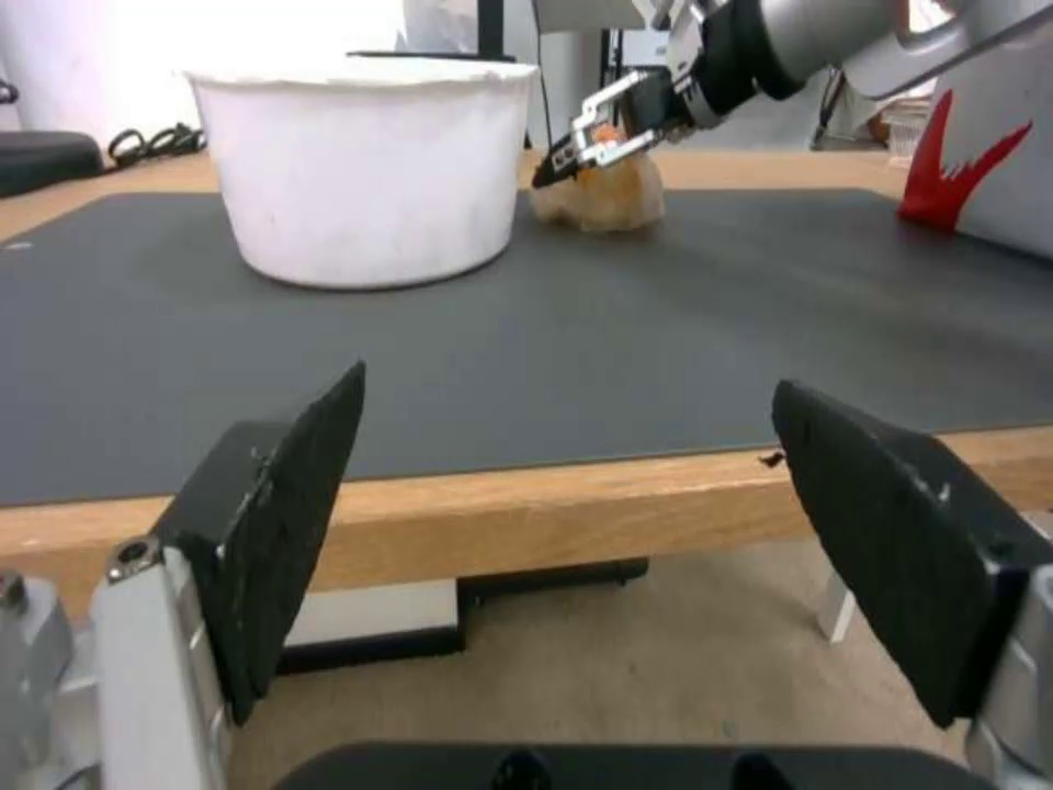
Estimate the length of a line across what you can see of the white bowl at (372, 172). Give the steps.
Physical span ~ 18.1 cm
Endpoints: (218, 172), (516, 172)
Apparent span = 516 - 218 = 298 px
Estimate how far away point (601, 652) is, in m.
1.129
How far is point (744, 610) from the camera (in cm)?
122.1
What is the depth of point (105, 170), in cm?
58.8
